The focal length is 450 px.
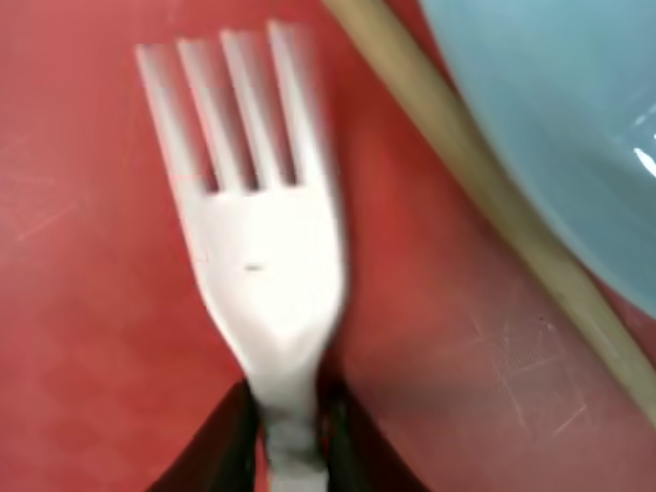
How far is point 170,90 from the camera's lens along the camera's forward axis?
0.211ft

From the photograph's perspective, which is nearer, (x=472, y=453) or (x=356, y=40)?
(x=356, y=40)

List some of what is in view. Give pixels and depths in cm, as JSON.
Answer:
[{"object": "red tray", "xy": [7, 274], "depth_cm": 8.0}, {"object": "chopstick", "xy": [513, 233], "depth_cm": 7.8}, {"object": "white fork", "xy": [260, 260], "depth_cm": 7.5}]

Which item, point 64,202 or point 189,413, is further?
point 189,413

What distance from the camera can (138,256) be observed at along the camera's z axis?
79mm

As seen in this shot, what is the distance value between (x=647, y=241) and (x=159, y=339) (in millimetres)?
90

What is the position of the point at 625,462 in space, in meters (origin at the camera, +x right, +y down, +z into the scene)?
(0.071, 0.052, 0.111)

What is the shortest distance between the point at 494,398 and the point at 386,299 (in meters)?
0.036

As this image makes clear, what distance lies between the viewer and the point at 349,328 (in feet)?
0.288

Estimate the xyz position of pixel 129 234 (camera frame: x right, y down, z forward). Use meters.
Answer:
(-0.036, -0.002, 0.077)

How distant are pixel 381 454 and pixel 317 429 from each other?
0.085 feet

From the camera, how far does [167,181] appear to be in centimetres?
7.2

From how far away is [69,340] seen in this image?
88mm

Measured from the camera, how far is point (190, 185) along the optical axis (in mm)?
70

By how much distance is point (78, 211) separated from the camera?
74 mm

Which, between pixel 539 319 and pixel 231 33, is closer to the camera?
pixel 231 33

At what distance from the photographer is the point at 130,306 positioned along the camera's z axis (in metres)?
0.084

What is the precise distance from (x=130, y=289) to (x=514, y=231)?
70 mm
